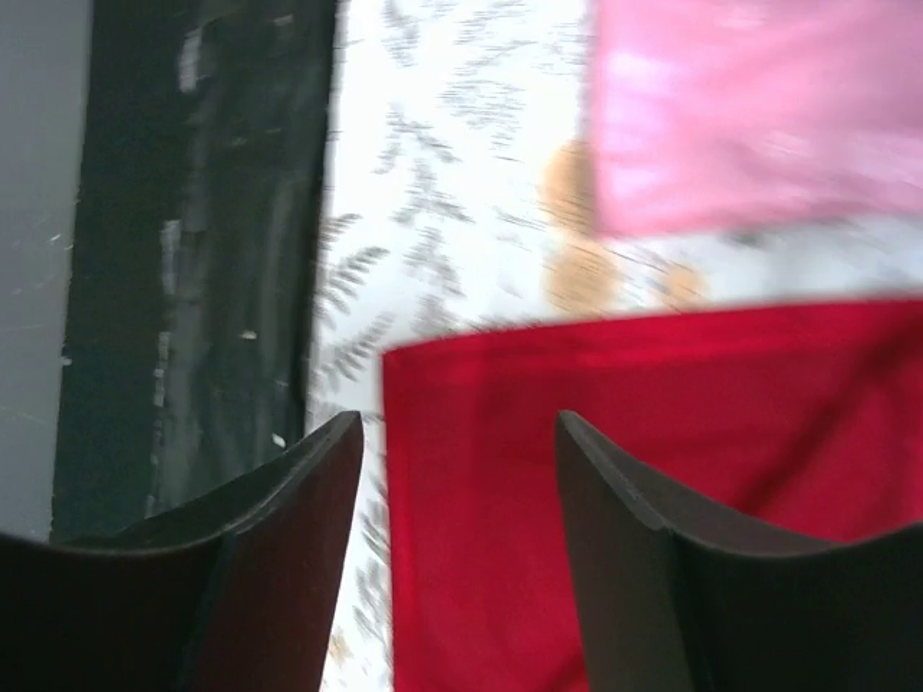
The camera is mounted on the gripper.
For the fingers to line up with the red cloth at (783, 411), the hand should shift 13.0 centimeters to the right.
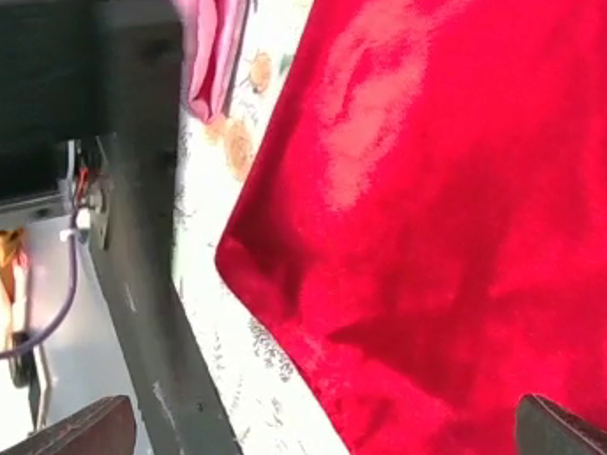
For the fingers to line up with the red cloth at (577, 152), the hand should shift 5.8 centimeters to the right.
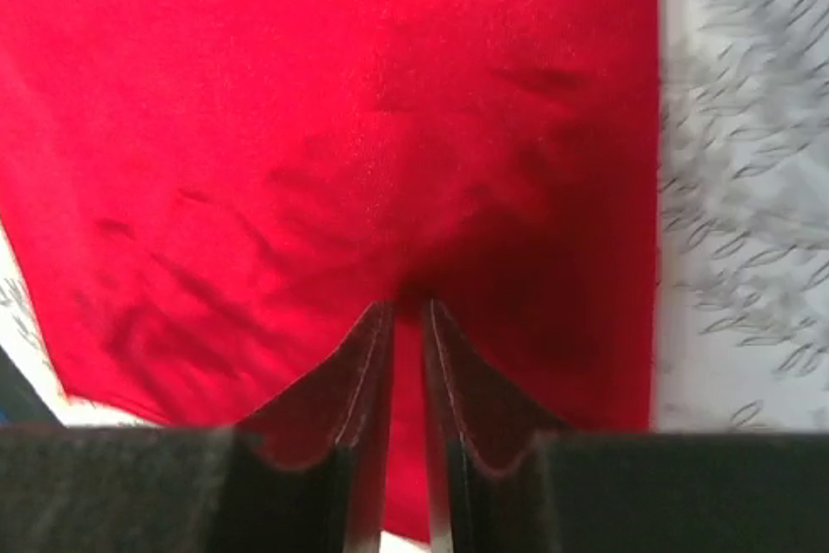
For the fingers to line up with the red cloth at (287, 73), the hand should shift 2.6 centimeters to the left.
